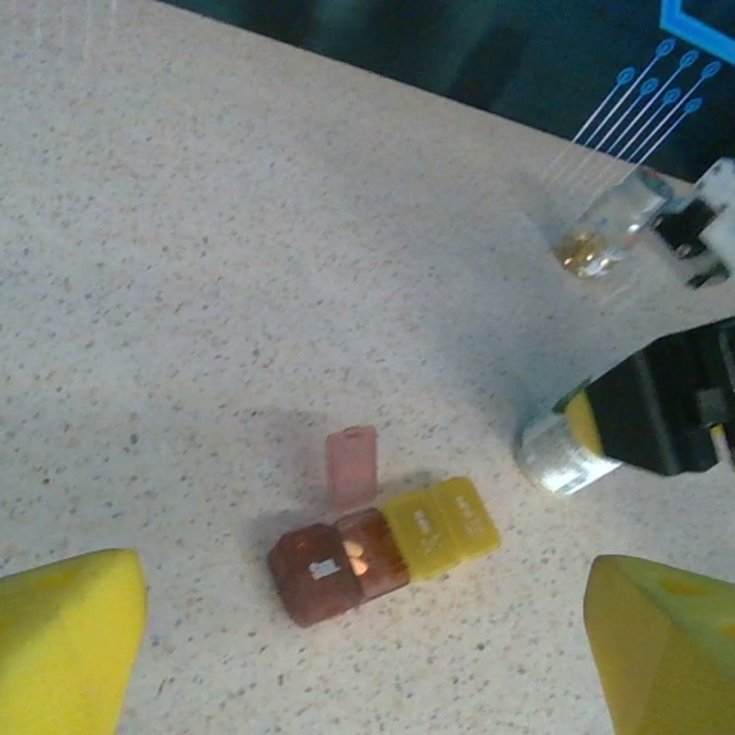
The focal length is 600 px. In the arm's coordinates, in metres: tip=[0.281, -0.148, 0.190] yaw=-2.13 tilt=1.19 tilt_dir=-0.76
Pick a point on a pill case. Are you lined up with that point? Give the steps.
Pill case: at (385, 539)
Spot straight below the gripper: (154, 723)
Error right in the image ≈ 0.085 m
Error up in the image ≈ 0.079 m
Image right, in the arm's axes = (cos(yaw), sin(yaw)) = (cos(-2.13), sin(-2.13)) = (-0.531, -0.848)
Image up, in the arm's axes = (-sin(yaw), cos(yaw)) = (0.848, -0.531)
Move = error right · image right + error up · image up = 0.085 · (-0.531, -0.848) + 0.079 · (0.848, -0.531) = (0.022, -0.114) m
New position = tip + move = (0.281, -0.148) + (0.022, -0.114) = (0.303, -0.262) m
Length of the move = √(0.022² + (-0.114)²) = 0.116 m
Lined up (within 0.02 m)? 0.116 ≥ 0.02, so no
